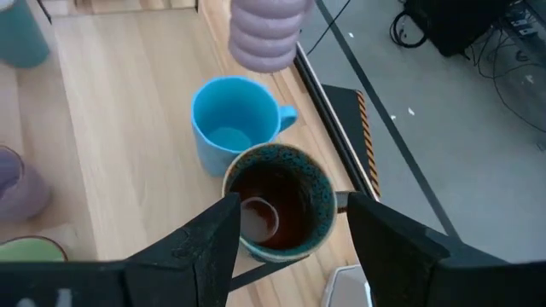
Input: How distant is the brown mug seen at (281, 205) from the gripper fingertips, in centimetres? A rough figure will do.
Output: It's 21 centimetres.
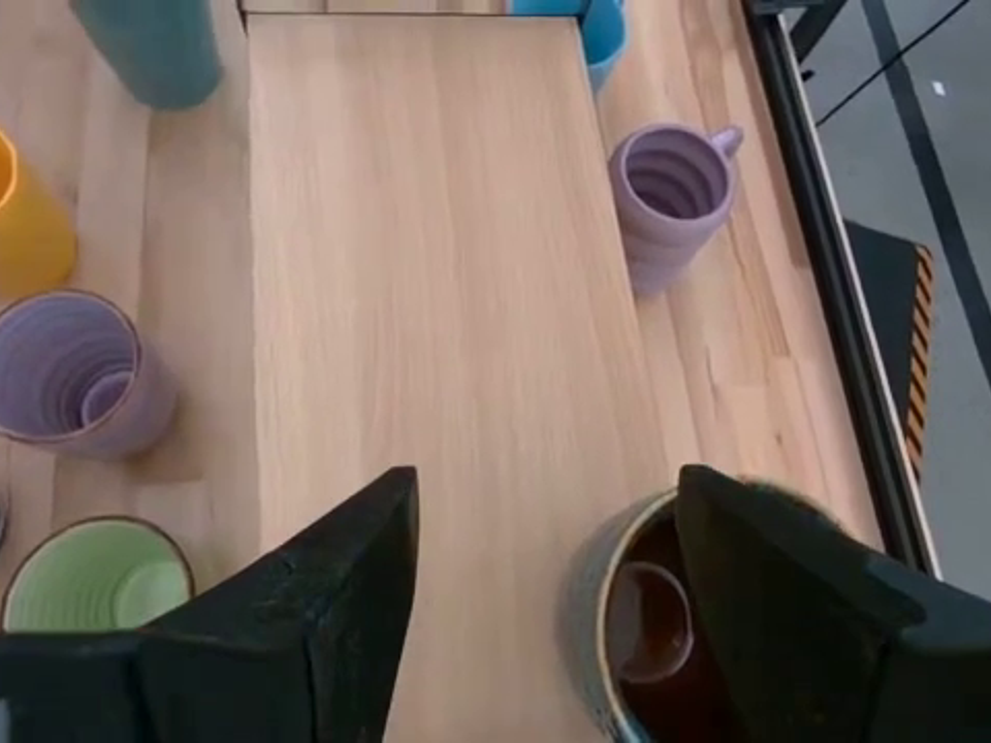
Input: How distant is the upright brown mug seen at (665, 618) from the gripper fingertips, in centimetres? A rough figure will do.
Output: It's 23 centimetres.
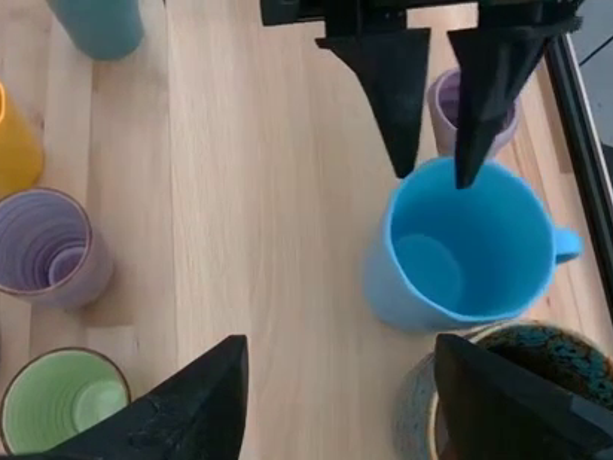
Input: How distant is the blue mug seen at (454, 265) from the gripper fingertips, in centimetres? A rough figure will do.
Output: It's 24 centimetres.
